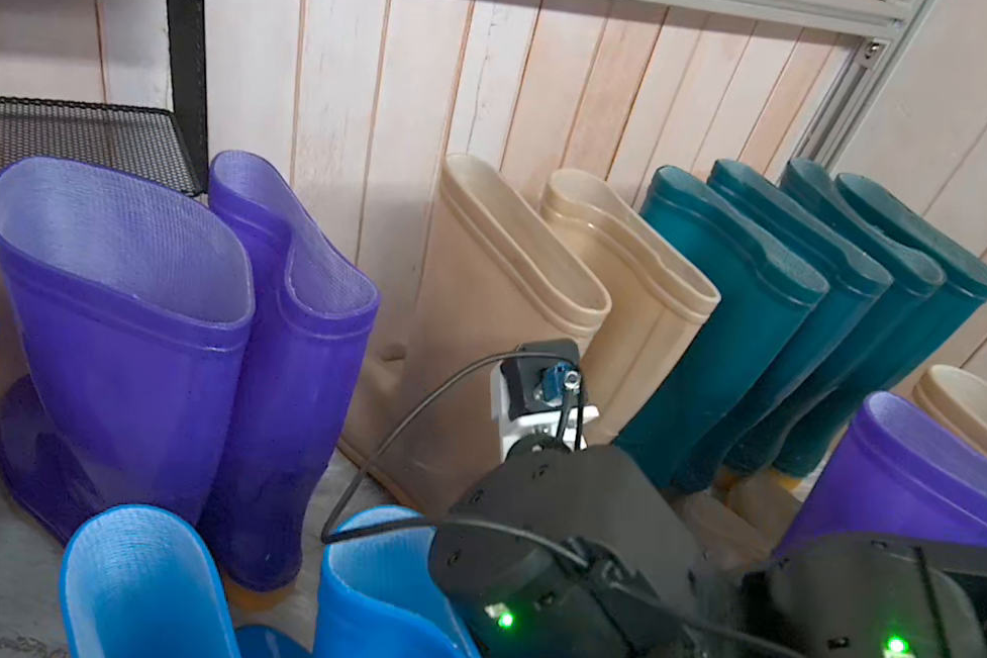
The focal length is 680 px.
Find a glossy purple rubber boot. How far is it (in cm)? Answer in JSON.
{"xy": [313, 292], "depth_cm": 32.3}
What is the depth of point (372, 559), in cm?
23.3
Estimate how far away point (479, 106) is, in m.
0.610
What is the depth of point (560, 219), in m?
0.460
